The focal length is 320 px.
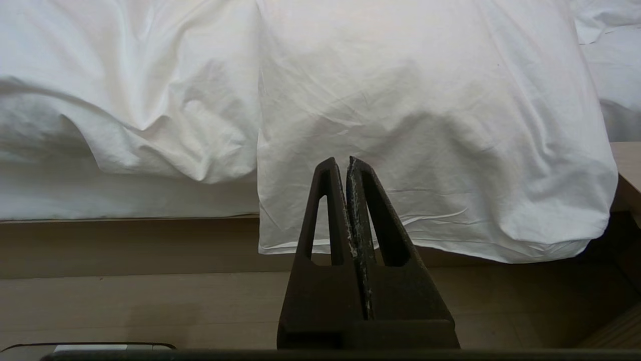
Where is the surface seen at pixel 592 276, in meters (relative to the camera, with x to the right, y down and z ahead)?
(0.714, 0.252, 0.847)

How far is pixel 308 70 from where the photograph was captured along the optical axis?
309 millimetres

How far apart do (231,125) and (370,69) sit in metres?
0.173

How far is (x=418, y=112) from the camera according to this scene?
30.5 centimetres

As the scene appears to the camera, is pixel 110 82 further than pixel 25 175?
No

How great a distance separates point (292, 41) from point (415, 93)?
4.99 inches

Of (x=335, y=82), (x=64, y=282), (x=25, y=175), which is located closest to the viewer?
(x=335, y=82)

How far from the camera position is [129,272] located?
796 millimetres

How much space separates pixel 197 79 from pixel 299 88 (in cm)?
13.1

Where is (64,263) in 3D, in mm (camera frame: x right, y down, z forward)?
(-593, 192, 741)

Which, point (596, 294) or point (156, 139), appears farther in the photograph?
point (596, 294)

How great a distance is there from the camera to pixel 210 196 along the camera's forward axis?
1.675ft

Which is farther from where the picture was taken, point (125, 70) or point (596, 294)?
point (596, 294)

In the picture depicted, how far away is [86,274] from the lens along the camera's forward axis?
778mm

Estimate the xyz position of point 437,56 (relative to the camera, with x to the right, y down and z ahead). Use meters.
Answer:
(0.108, -0.117, 0.304)

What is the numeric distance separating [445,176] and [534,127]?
0.098 m

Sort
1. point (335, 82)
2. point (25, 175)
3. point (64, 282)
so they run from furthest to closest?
point (64, 282), point (25, 175), point (335, 82)

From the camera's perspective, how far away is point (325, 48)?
308 mm

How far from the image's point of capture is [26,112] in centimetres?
32.8

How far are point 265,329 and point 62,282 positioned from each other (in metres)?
0.526

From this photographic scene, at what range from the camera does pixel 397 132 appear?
31.6 cm

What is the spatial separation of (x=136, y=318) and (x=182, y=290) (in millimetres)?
109

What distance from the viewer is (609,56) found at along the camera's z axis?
0.458m
